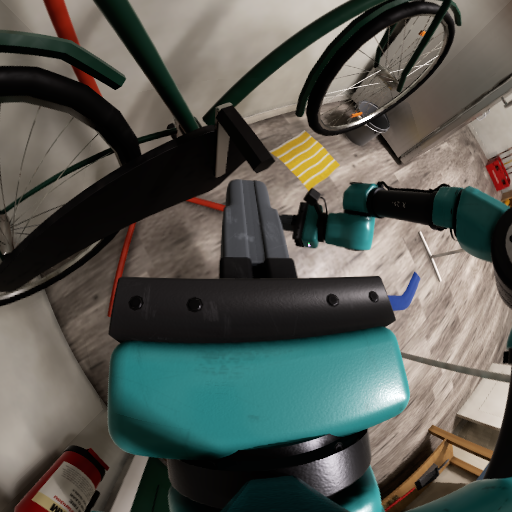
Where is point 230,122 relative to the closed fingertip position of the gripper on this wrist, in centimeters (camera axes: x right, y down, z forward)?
(-2.2, -12.6, 10.2)

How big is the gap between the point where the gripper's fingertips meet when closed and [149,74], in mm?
255

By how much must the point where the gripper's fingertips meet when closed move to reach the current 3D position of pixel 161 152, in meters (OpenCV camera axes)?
(-0.126, -0.118, 0.150)

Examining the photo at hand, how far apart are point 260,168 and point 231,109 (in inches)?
3.36

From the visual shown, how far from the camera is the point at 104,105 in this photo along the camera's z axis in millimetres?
204

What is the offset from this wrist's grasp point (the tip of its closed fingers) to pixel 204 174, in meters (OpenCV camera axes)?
(-0.093, -0.130, 0.285)

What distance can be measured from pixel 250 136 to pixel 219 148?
0.102m

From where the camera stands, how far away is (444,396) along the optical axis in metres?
1.135

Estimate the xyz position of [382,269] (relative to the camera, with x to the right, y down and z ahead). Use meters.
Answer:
(0.719, 0.077, 1.150)

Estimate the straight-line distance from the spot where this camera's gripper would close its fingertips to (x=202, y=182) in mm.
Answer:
351

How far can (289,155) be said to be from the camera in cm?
114.8

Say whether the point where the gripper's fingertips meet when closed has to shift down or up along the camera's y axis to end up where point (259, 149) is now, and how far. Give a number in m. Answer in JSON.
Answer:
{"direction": "up", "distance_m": 0.088}

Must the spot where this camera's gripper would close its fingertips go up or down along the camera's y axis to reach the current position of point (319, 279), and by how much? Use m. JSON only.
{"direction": "down", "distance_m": 0.037}

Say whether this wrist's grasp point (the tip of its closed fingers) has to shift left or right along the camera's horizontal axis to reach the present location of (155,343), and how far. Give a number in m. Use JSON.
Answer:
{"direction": "left", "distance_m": 0.020}

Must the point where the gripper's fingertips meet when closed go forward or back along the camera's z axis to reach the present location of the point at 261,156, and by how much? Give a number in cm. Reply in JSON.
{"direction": "forward", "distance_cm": 10.0}

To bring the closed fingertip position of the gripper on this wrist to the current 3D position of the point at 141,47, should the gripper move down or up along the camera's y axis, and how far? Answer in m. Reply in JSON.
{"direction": "up", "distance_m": 0.208}

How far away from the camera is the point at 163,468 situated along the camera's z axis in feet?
2.396

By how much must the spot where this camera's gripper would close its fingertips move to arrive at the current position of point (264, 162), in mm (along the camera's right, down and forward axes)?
(17, -73, 104)

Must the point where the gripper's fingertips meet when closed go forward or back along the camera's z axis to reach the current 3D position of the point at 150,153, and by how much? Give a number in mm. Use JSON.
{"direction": "forward", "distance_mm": 147}

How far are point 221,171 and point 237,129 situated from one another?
0.557 feet
